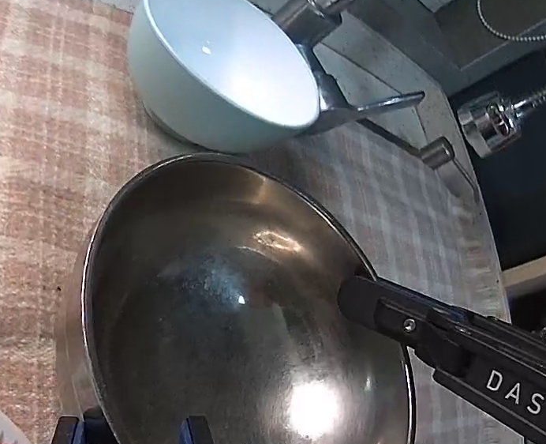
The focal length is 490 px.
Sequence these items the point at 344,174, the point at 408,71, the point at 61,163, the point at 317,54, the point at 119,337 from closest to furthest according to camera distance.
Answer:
the point at 119,337, the point at 61,163, the point at 344,174, the point at 317,54, the point at 408,71

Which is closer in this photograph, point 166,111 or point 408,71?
point 166,111

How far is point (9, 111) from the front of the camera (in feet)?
0.648

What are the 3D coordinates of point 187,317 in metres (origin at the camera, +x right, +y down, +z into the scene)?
(-0.033, 0.037, 0.182)

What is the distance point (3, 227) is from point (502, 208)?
23.04 inches

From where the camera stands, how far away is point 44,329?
16.9 centimetres

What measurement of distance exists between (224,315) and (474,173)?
499 mm

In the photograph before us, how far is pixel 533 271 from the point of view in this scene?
51.4cm

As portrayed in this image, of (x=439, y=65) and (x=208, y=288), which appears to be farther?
(x=439, y=65)

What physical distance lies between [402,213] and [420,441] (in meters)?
0.189

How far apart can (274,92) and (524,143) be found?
1.493 feet

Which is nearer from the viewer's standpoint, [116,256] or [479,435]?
[116,256]

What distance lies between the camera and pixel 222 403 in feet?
0.573

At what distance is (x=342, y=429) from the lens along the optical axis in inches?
7.45

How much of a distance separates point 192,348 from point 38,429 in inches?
2.63

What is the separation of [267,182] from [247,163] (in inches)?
0.49

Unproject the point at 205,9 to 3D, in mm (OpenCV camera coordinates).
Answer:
(-32, -125, 264)

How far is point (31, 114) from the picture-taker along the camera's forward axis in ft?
0.675

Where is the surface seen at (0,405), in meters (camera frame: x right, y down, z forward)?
(-0.098, 0.066, 0.147)

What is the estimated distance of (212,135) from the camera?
232 mm

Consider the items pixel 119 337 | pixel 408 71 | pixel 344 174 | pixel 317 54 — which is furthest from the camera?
pixel 408 71

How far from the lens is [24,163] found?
0.193 m

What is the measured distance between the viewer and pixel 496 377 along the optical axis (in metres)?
0.130
